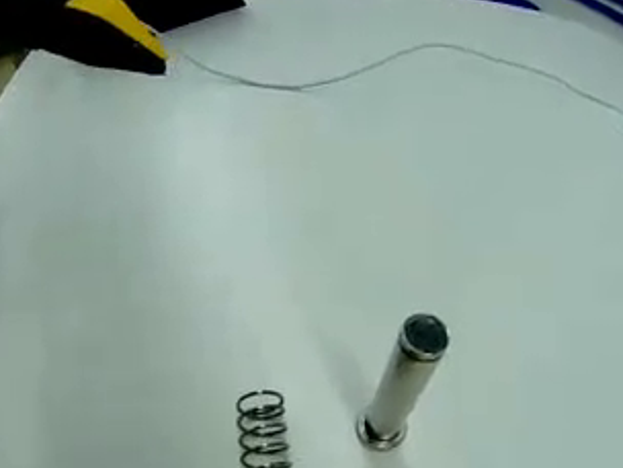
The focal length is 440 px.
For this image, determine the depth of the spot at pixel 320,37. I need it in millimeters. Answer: 414 millimeters.
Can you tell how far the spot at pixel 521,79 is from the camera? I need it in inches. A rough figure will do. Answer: 15 inches.
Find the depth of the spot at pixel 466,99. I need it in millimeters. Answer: 321 millimeters.
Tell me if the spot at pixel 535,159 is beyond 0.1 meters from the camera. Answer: Yes.
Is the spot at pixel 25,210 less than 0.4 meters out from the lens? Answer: Yes.
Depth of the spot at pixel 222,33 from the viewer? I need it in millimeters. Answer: 432 millimeters.
